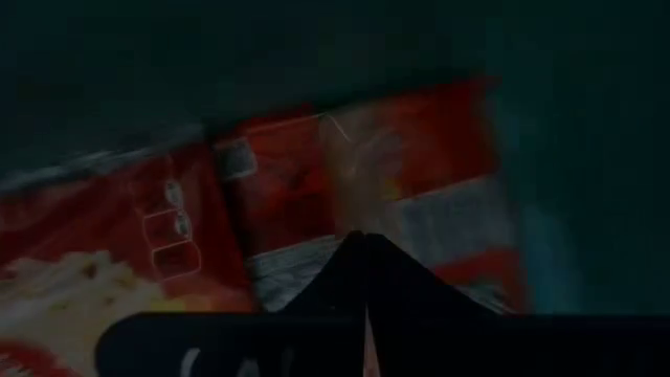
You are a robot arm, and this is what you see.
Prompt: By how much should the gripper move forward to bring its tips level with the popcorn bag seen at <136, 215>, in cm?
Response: 2.4 cm

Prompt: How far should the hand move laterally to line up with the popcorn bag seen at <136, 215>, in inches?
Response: 3.5 in left

